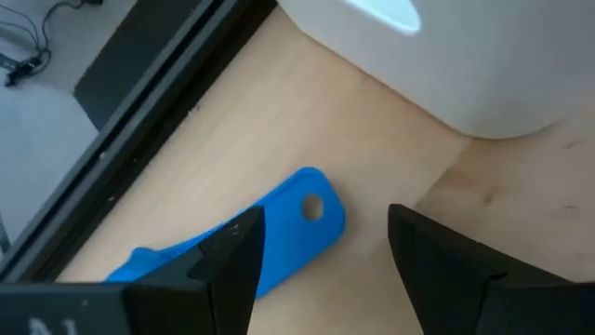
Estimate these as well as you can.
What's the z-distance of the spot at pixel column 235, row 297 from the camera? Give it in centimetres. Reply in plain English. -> From the viewpoint of this photo, the spot at pixel column 235, row 297 is 7.5 centimetres away.
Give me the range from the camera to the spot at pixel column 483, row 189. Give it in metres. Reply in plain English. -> The range from the camera to the spot at pixel column 483, row 189 is 0.096 metres.
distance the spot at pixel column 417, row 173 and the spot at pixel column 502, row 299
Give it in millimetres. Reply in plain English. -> The distance separating the spot at pixel column 417, row 173 and the spot at pixel column 502, row 299 is roughly 56 millimetres.
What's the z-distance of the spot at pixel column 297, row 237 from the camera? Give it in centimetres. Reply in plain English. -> Looking through the camera, the spot at pixel column 297, row 237 is about 10.9 centimetres away.
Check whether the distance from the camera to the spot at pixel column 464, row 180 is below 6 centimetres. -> no
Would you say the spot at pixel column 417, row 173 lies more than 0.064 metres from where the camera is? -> yes
